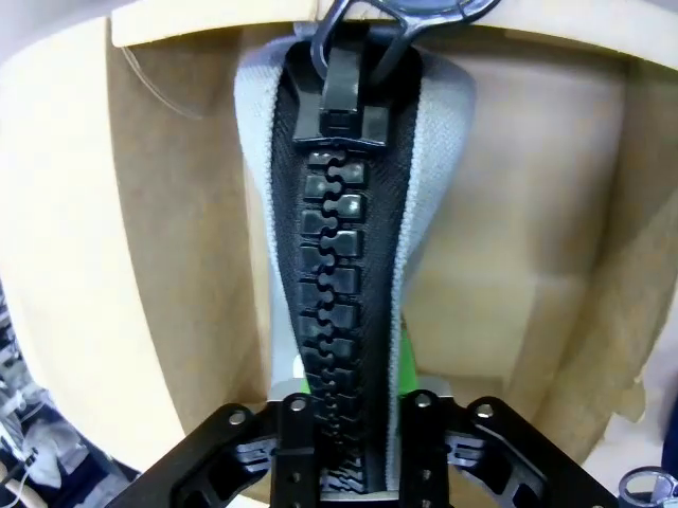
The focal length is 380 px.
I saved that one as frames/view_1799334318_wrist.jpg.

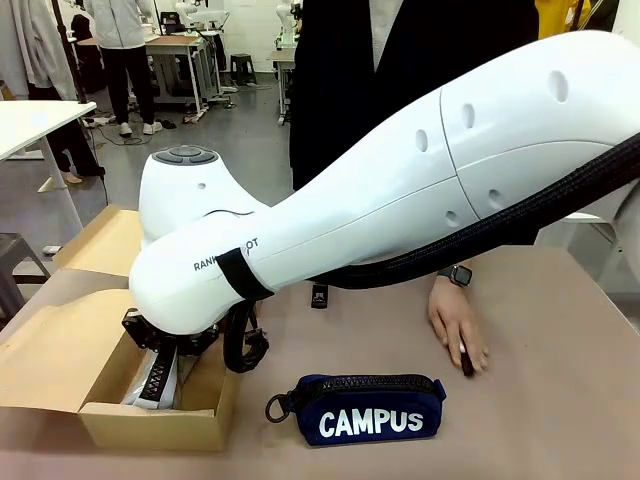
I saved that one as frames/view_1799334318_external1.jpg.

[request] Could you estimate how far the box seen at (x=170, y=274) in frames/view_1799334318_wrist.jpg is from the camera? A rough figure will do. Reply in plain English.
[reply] The camera is 152mm from the box seen at (x=170, y=274) in frames/view_1799334318_wrist.jpg.
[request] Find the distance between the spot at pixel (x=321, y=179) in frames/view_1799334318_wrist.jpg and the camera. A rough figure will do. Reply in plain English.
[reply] About 84mm.
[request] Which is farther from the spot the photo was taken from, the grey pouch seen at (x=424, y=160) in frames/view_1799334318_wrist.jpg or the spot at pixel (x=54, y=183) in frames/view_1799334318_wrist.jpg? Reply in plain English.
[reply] The spot at pixel (x=54, y=183) in frames/view_1799334318_wrist.jpg lies farther out.
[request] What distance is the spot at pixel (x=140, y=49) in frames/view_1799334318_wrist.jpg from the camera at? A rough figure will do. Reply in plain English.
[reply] Roughly 106mm from the viewpoint.
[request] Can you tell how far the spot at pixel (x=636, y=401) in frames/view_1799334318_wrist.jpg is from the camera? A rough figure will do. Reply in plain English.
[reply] Its depth is about 103mm.
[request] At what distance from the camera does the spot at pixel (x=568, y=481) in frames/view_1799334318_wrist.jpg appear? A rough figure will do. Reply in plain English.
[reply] 70mm.
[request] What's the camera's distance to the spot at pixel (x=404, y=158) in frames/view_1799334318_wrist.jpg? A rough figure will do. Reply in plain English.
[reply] I'd say 83mm.
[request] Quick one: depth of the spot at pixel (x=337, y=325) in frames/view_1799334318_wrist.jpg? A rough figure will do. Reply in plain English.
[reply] Looks like 90mm.
